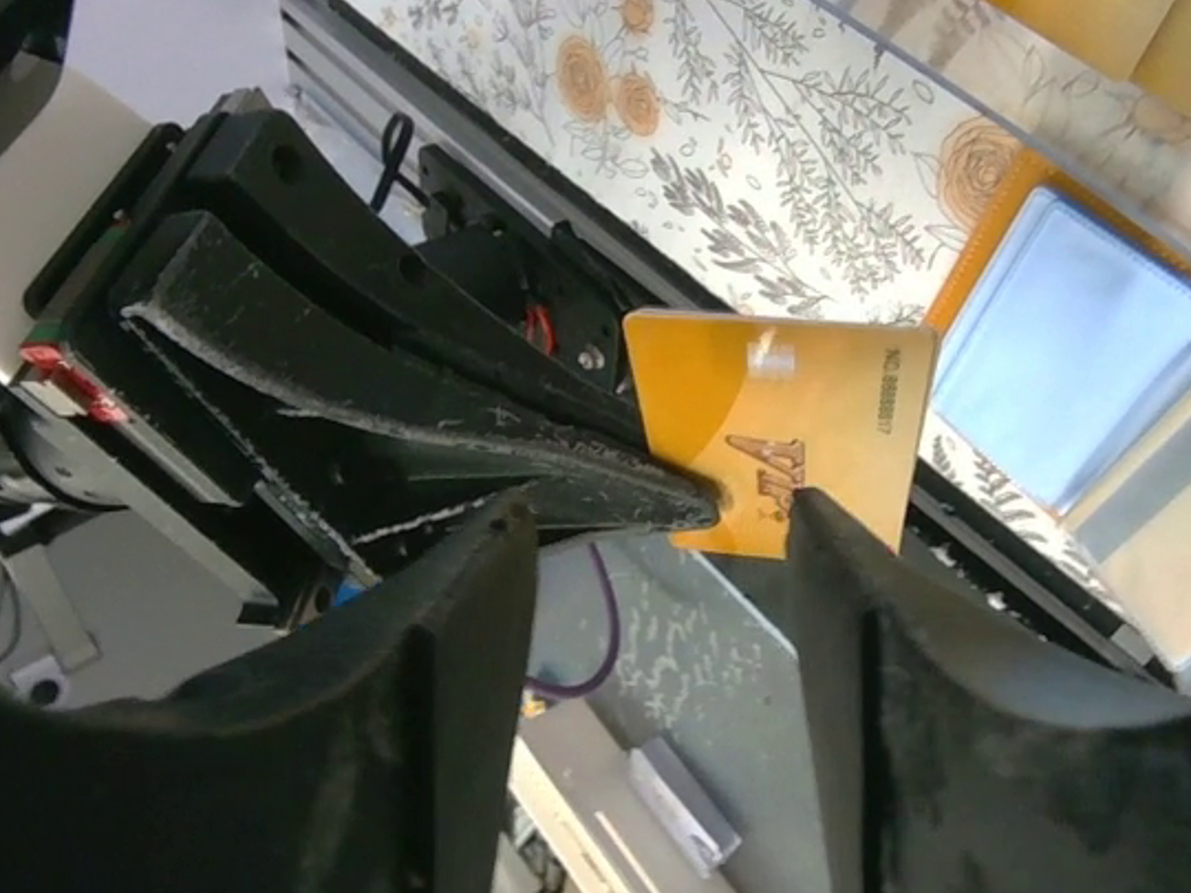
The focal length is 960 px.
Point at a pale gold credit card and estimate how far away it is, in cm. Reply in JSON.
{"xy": [784, 400], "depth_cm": 18.0}
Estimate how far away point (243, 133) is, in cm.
17.4
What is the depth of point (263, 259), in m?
0.179
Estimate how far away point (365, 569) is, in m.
0.212
